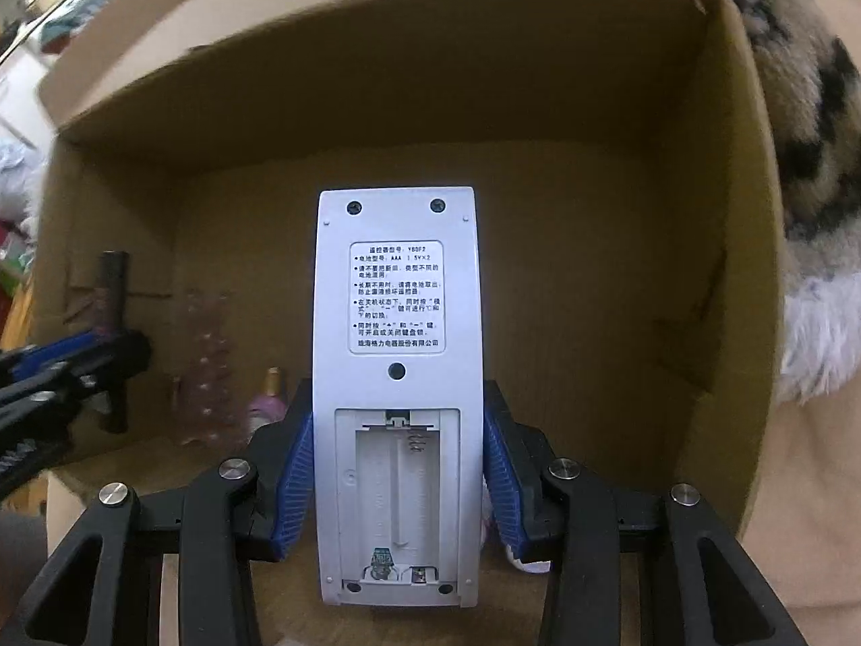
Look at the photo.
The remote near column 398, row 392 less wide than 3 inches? yes
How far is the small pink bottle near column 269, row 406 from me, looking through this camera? approx. 7.8 inches
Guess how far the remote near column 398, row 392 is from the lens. approx. 4.0 inches
